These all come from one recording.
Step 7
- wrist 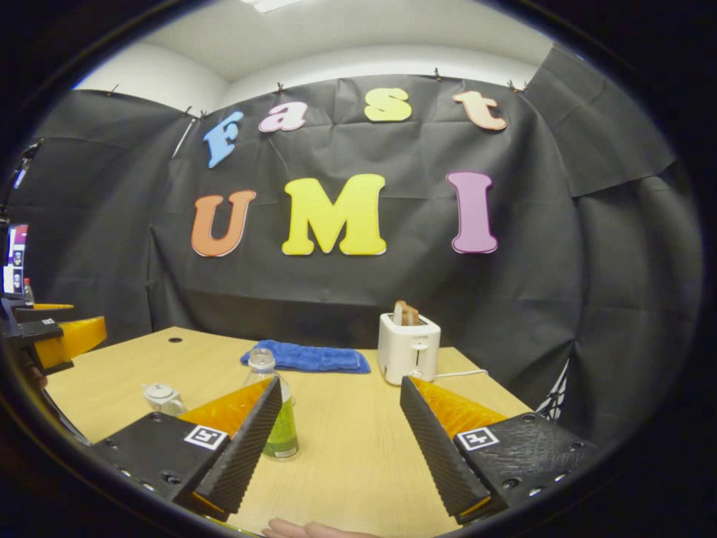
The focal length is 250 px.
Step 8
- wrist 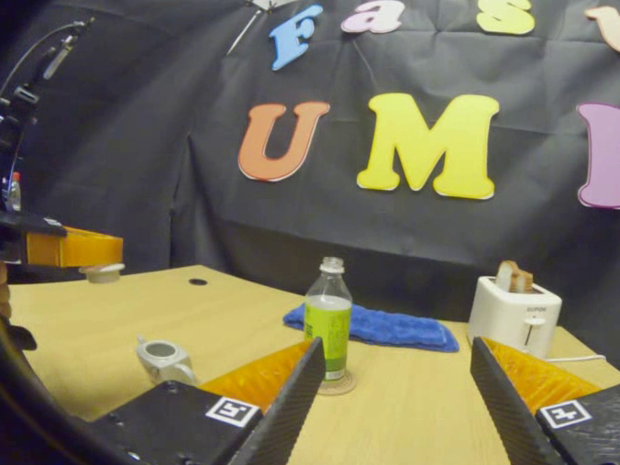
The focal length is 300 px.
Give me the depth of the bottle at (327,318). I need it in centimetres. Its depth is about 36.1 centimetres.
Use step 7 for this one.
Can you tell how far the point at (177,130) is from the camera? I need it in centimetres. 100.1 centimetres.
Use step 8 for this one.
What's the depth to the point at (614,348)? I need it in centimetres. 36.3 centimetres, roughly.
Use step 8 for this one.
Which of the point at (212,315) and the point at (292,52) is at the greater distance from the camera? The point at (292,52) is farther.
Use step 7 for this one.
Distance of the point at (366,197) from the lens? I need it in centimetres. About 77.8 centimetres.
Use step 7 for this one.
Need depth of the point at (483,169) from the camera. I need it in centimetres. 67.2 centimetres from the camera.
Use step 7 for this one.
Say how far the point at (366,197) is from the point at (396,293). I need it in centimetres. Looks like 37.3 centimetres.
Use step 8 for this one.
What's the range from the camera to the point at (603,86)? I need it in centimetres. Estimated at 37.3 centimetres.
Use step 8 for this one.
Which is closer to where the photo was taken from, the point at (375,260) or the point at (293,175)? The nearer one is the point at (375,260).
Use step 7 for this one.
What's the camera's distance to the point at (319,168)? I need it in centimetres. Close to 82.7 centimetres.
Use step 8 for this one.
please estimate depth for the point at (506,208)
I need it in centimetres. Around 55.8 centimetres.
